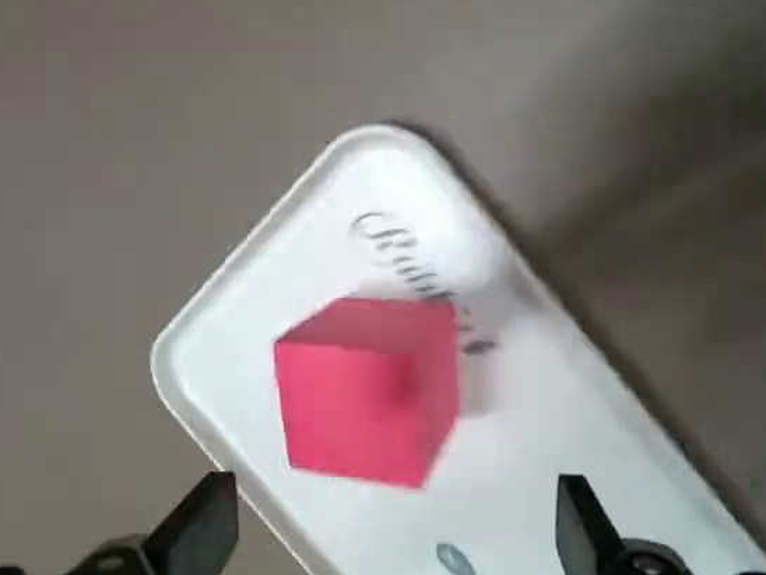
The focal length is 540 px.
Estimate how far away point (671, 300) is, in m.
0.219
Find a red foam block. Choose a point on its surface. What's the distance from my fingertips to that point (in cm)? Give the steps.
Where the fingertips would meet: at (400, 481), depth: about 15.6 cm
Red foam block: at (365, 368), depth: about 20.4 cm
Ahead = object depth - fingertip depth = 20.4 - 15.6 = 4.8 cm
Right of the fingertips: about -1.5 cm
Down from the fingertips: about -2.7 cm
Straight-line distance = sqrt(ahead^2 + right^2 + down^2) = sqrt(4.8^2 + (-1.5)^2 + (-2.7)^2) = 5.7 cm
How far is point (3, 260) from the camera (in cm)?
33.1
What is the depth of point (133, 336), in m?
0.318
